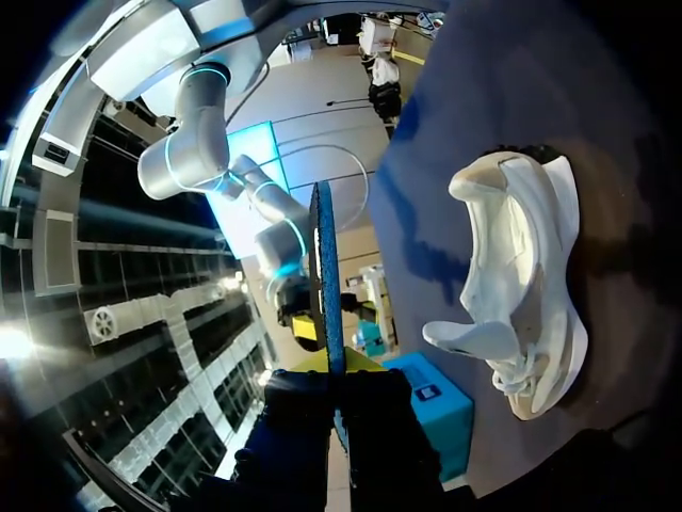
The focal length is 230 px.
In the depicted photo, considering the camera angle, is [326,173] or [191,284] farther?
[191,284]

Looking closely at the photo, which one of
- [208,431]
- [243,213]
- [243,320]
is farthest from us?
[243,320]

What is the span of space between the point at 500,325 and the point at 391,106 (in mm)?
2373

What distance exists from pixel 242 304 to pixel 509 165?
6224mm

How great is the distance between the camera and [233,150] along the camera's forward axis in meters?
1.369

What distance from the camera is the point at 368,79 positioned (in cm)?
197.7

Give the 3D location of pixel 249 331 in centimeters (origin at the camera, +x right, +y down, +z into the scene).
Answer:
(-239.9, 187.6, 551.6)

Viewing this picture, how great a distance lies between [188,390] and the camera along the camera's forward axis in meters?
2.909

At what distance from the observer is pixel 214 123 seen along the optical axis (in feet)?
1.006

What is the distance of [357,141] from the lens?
6.920 ft

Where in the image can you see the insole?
[327,277]

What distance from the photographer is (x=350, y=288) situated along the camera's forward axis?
2100mm

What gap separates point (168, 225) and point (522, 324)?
488.5 centimetres

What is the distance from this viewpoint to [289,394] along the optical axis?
0.068 metres

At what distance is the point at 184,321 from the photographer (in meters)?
3.502

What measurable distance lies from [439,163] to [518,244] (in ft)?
0.765

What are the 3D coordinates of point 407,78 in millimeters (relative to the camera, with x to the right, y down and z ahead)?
(610, -1634, 1454)

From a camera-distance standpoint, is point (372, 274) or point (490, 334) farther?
point (372, 274)
